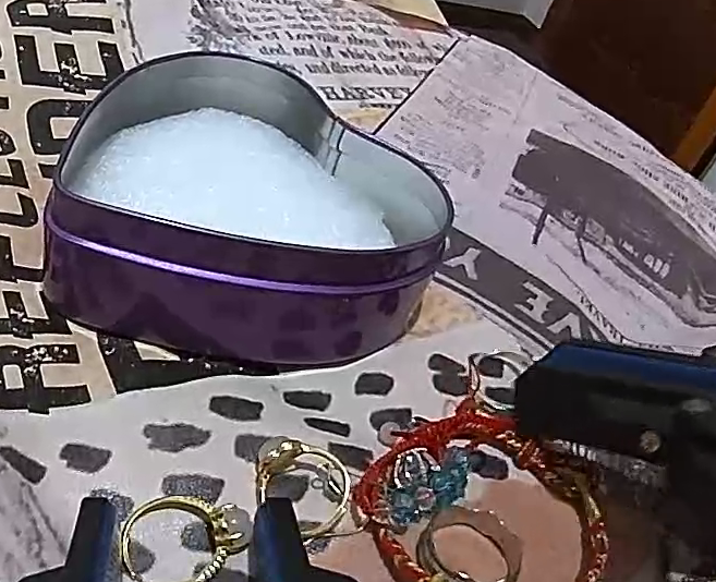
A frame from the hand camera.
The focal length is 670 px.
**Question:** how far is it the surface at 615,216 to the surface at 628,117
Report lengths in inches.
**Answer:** 73.9in

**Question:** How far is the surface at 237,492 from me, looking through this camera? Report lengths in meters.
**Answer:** 0.125m

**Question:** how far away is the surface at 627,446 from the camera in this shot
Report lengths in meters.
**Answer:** 0.134m

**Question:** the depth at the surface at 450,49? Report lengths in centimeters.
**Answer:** 33.6cm

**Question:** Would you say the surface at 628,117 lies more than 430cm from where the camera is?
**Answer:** no

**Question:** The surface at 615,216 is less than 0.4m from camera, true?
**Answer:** yes

